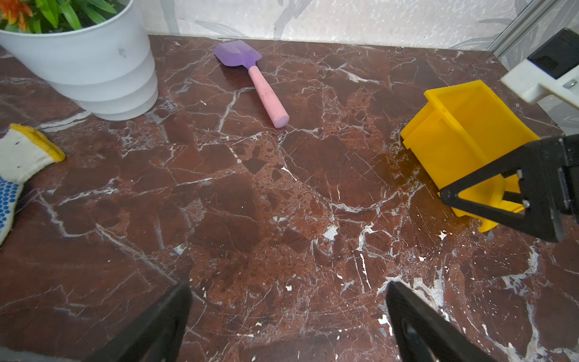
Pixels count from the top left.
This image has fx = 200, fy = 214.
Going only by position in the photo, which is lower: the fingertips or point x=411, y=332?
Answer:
Point x=411, y=332.
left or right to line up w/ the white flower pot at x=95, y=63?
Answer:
Left.
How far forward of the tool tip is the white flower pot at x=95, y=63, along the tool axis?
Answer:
16.4 cm.
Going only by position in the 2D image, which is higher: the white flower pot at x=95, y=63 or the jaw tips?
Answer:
The white flower pot at x=95, y=63.
